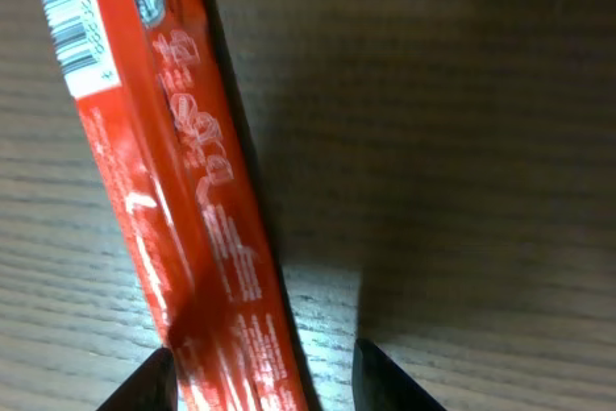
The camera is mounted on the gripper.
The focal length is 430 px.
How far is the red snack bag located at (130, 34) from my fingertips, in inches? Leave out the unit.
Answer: 2.9
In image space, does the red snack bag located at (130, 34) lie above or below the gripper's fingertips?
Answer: above
